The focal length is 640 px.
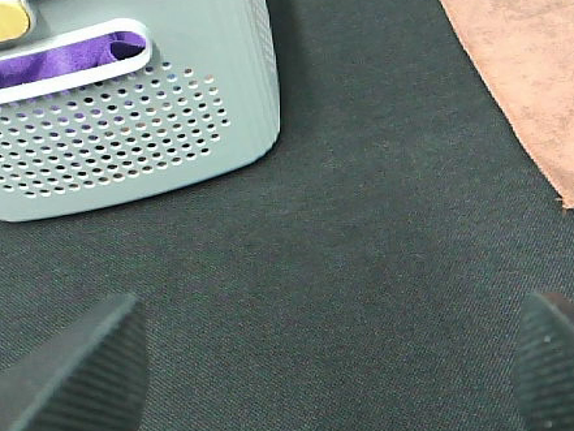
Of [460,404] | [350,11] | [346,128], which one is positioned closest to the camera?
[460,404]

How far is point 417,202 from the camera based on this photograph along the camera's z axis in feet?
1.418

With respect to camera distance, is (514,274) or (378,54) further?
(378,54)

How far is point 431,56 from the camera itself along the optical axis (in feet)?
1.690

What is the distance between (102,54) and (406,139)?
8.65 inches

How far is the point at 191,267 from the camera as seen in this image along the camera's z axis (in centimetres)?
43.6

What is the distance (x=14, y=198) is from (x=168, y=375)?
168mm

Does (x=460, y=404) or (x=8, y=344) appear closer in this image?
(x=460, y=404)

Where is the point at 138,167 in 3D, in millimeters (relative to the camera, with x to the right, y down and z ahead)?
(-101, -33, 446)

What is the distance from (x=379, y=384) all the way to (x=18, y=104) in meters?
0.265

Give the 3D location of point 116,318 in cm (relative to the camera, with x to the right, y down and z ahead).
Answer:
(-2.7, 1.6, 10.7)

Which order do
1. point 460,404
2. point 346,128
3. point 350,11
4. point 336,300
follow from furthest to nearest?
point 350,11, point 346,128, point 336,300, point 460,404

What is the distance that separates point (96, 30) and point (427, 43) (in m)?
0.282

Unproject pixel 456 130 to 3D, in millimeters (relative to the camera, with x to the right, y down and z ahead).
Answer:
(125, -62, 464)

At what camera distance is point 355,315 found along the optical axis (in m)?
0.393

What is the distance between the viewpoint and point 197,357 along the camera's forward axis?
0.397 m

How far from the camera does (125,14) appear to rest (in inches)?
13.82

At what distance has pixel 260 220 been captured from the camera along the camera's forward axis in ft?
1.472

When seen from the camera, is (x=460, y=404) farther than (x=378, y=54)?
No

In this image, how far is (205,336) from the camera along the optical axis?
40.5cm

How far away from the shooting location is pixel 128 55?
1.419 feet

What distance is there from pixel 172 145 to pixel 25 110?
9.1 cm

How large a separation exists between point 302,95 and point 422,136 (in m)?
0.107
